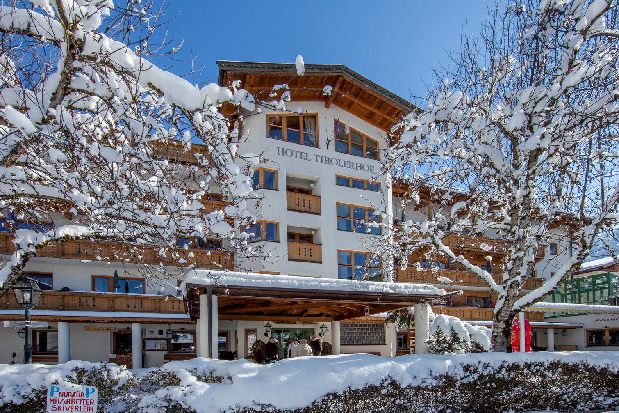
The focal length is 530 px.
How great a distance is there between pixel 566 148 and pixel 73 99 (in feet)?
30.4

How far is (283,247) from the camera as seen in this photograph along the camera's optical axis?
79.9 feet

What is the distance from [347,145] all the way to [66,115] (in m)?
23.0

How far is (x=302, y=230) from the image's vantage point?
26372 millimetres

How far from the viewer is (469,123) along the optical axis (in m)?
10.9

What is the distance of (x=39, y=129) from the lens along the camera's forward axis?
579 centimetres

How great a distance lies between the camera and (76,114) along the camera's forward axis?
7929 mm

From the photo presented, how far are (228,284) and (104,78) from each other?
7.89 meters

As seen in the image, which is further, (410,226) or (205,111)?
(410,226)

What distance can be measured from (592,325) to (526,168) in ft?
86.5

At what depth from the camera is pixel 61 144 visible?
5.63m

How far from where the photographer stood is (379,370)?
31.2 ft

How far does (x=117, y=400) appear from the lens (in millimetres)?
8913

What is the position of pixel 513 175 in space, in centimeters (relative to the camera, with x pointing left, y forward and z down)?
(-405, 1058, -62)

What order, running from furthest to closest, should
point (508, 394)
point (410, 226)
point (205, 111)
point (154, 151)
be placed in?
point (410, 226), point (508, 394), point (154, 151), point (205, 111)

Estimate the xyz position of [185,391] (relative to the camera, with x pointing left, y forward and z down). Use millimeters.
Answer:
(2007, 8537, 2981)

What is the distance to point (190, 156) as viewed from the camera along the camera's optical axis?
25.5 meters

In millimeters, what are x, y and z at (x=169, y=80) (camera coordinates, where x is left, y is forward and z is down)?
(1555, 5878, -1399)

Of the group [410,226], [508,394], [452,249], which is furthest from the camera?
[452,249]

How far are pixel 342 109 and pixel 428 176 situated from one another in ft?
50.3

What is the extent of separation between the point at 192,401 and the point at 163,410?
0.48 metres

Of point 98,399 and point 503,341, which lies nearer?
point 98,399

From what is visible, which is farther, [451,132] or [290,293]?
[290,293]
